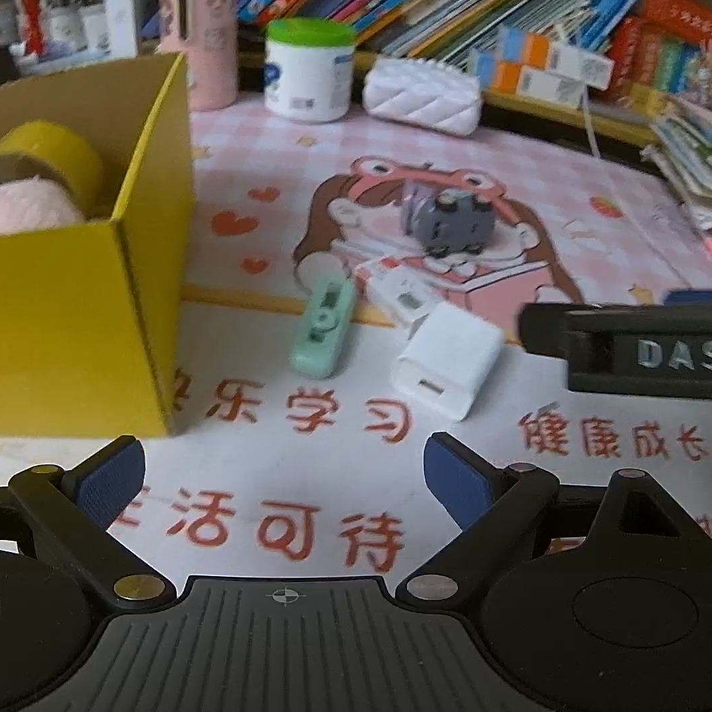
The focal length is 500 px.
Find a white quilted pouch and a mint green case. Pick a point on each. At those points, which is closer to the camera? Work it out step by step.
White quilted pouch: at (423, 94), depth ≈ 47.3 cm
Mint green case: at (323, 328), depth ≈ 26.3 cm
Compare the depths: 26.3 < 47.3
Closer to the camera: mint green case
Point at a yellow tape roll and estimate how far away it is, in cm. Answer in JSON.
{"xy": [45, 157], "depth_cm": 28.2}
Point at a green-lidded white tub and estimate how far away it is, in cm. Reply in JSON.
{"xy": [310, 70], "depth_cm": 45.9}
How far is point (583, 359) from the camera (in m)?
0.106
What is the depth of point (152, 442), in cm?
22.8
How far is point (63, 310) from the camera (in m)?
0.166
